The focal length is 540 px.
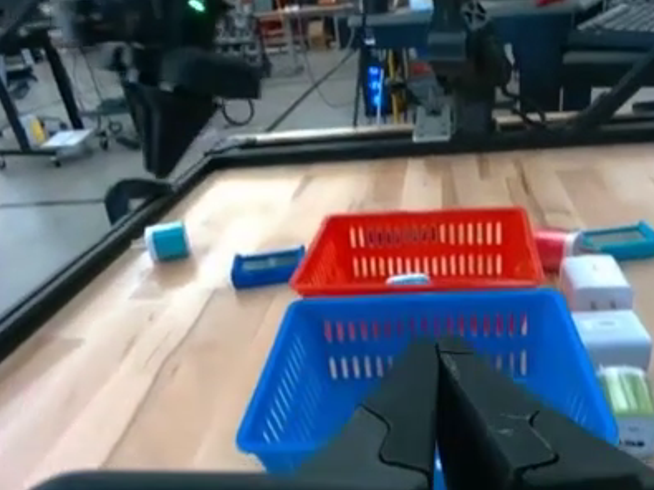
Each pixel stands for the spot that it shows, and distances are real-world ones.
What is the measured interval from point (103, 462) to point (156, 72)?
275mm

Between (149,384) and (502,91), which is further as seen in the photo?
(502,91)

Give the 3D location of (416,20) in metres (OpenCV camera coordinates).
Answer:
(0.173, -0.427, 1.021)

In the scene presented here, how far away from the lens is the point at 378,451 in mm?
60

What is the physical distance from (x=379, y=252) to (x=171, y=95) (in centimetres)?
19.8

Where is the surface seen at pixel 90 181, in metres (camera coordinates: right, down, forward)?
(-1.575, -0.425, 3.804)

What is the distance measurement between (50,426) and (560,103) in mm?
934

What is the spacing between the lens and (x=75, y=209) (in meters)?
3.38

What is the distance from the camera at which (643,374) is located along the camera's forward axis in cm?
25.5

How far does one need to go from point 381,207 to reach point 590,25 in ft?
2.05

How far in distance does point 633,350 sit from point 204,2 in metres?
0.39

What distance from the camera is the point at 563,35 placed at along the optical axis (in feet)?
2.94

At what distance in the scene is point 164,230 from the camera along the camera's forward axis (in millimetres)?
521

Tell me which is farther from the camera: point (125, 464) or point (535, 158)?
point (535, 158)

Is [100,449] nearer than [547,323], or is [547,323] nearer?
[547,323]

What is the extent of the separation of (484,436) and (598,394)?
17.7 centimetres

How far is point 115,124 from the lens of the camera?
4.71m

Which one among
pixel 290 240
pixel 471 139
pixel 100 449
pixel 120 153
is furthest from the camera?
pixel 120 153

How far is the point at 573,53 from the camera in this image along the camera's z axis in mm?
902

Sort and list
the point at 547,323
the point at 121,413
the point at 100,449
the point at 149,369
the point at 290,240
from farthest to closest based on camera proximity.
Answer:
the point at 290,240 → the point at 149,369 → the point at 121,413 → the point at 100,449 → the point at 547,323

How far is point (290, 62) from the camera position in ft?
18.96

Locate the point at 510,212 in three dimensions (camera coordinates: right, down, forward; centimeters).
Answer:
(13.6, -2.4, 38.4)

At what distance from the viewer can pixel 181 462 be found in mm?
295
